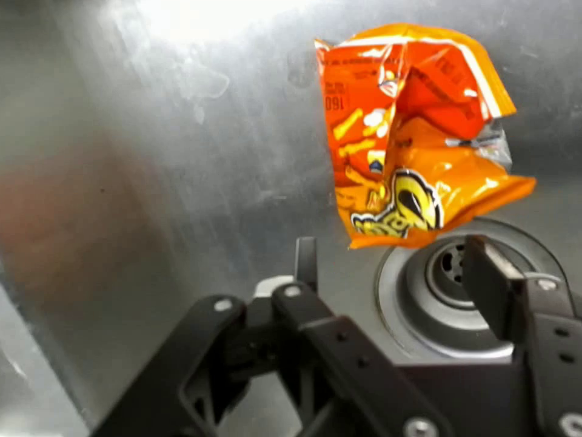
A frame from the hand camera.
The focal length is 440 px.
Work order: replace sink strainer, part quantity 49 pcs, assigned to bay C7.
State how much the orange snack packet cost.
Can't tell from the photo.

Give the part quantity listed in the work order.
49 pcs

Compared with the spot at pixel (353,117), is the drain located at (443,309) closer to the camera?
no

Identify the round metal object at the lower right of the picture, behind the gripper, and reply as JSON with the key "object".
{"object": "sink drain"}

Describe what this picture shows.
A black gripper reaches into a metal sink where a crumpled orange snack packet lies beside the drain.

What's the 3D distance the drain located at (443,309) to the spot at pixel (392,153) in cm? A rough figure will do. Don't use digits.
fifteen centimetres

